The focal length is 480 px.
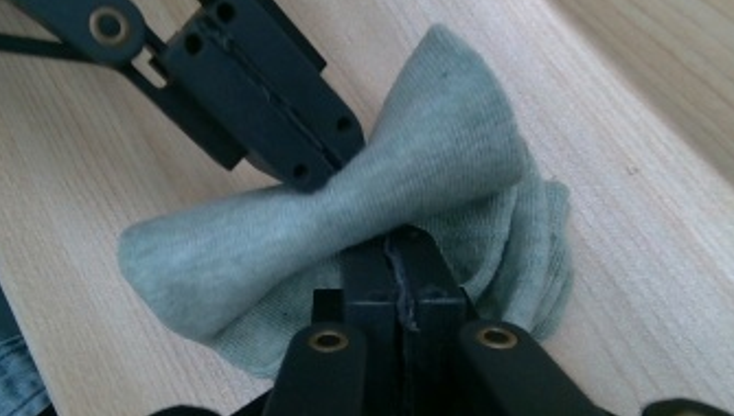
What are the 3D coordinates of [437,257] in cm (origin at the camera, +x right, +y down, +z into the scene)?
(1.1, 0.8, 7.4)

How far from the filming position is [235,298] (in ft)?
0.268

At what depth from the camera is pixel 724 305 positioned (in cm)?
11.5

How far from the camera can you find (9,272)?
0.127 m

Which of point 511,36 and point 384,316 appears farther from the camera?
point 511,36

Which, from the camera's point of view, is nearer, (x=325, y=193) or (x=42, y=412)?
(x=325, y=193)

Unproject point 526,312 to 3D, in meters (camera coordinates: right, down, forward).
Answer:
(0.032, 0.021, 0.097)

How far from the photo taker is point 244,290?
0.263 ft

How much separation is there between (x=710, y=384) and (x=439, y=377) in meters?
0.084

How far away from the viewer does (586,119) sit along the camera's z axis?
12.9 cm

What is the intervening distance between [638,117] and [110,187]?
14.5cm

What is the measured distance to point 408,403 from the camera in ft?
0.217

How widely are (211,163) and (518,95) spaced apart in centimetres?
8.6

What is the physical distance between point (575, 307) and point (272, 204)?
0.261 ft

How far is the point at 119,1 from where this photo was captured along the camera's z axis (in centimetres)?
6.7

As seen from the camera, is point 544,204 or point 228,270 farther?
point 544,204

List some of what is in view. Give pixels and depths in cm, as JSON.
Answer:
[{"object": "sock", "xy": [426, 130], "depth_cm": 7.2}]

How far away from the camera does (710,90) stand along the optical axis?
0.129 m
